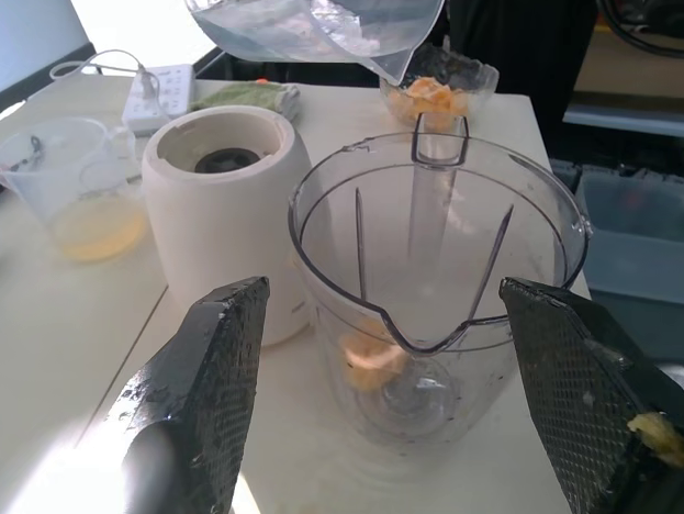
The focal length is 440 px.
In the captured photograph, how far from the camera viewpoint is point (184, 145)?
0.310m

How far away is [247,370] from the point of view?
84mm

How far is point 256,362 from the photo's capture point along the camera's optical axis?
0.303 ft

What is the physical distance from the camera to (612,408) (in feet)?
0.201

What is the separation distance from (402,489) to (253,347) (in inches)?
9.33

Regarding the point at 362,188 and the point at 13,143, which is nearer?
the point at 362,188

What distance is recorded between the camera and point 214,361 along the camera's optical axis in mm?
65

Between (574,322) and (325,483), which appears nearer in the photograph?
(574,322)

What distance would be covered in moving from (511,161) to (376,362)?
12.3 centimetres

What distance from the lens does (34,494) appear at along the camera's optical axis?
11.08 inches

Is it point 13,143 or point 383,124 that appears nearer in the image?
point 13,143

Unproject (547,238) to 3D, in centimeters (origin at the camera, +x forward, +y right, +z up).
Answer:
(20.2, 9.5, 0.8)

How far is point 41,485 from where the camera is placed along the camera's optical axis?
0.285m

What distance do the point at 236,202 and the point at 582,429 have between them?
233 millimetres

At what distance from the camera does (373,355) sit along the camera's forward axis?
0.582 ft

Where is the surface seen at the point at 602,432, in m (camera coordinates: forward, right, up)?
(0.063, 0.038, -0.026)

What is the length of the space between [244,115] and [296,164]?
64 millimetres

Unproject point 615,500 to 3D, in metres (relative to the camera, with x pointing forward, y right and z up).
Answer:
(0.061, 0.039, -0.035)

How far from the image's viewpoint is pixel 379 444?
0.298 meters

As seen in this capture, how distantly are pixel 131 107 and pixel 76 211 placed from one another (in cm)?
27.6

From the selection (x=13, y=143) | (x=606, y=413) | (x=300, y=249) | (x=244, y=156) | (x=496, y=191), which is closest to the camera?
(x=606, y=413)

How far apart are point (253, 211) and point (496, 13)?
35.97 inches

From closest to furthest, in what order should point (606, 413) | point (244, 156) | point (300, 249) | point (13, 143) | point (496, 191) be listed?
point (606, 413), point (300, 249), point (496, 191), point (244, 156), point (13, 143)
